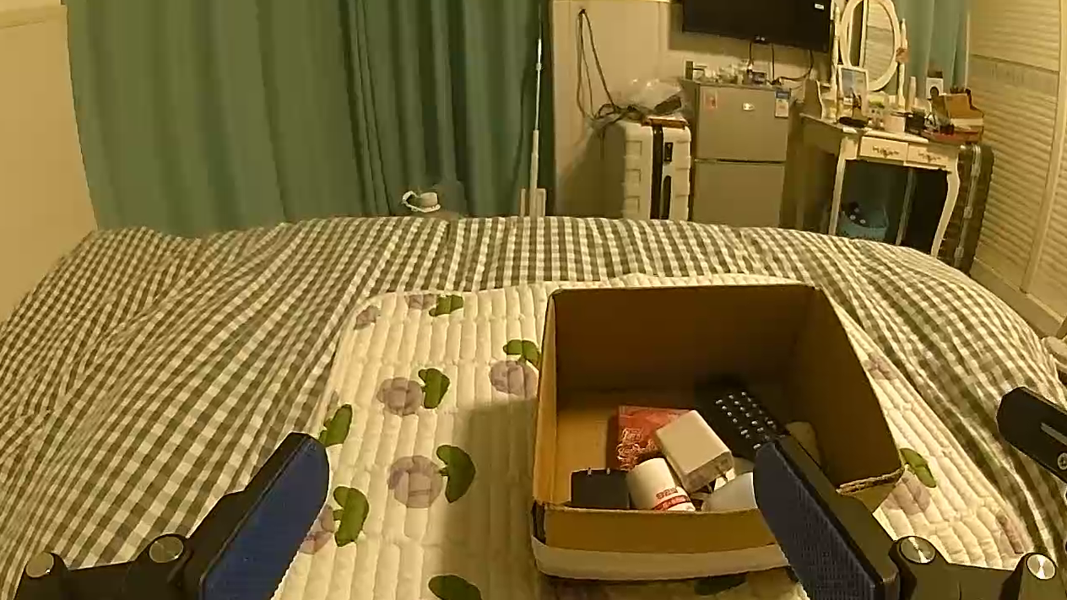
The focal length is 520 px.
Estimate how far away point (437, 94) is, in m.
2.166
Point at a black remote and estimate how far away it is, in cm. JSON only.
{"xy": [741, 411], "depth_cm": 37.2}
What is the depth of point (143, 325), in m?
0.431
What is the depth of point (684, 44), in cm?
201.6
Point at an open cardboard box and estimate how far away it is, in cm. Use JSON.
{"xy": [847, 390], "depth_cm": 31.2}
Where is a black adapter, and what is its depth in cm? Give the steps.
Position in the image: (598, 487)
Edge pixels: (570, 488), (627, 490)
Size in the image = √((627 − 570)² + (490 − 488)²) = 57 px
Physical size ≈ 3.7 cm
Distance = focal length × physical size ÷ size in the image = 520 × 3.7 ÷ 57 = 33.8 cm
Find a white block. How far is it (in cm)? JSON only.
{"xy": [695, 449], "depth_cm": 33.6}
